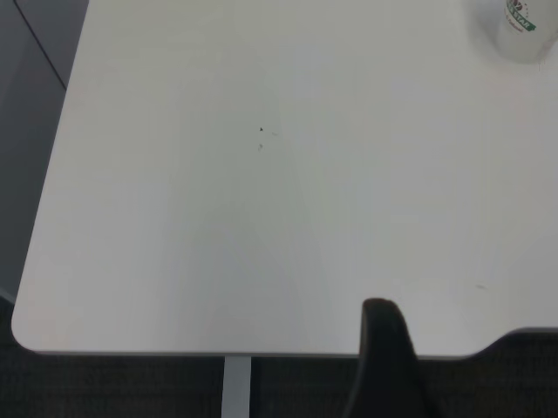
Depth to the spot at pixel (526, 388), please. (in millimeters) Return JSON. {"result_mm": 1229}
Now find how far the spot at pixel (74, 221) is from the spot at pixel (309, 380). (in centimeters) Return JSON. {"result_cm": 85.4}
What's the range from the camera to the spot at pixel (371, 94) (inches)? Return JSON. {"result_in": 23.0}
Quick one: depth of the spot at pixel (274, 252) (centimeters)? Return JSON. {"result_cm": 50.9}
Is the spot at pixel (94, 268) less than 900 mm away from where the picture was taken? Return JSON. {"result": true}
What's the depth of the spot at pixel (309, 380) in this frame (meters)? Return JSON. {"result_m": 1.252}
